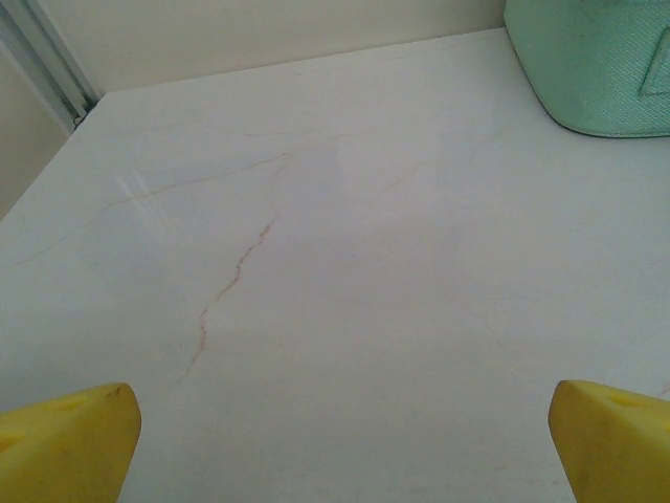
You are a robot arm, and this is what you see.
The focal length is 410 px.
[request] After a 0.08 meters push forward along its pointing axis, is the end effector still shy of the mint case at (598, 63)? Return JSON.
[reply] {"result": true}
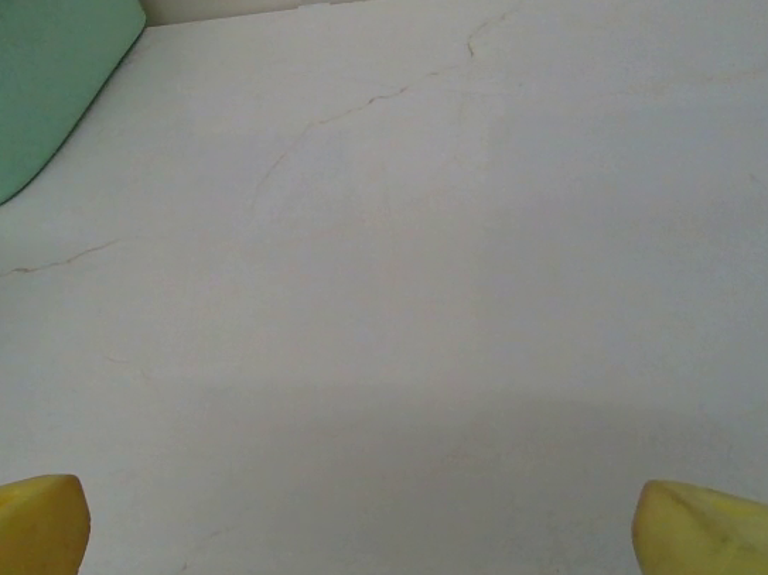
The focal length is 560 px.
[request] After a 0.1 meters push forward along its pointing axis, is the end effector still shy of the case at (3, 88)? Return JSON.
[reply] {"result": true}
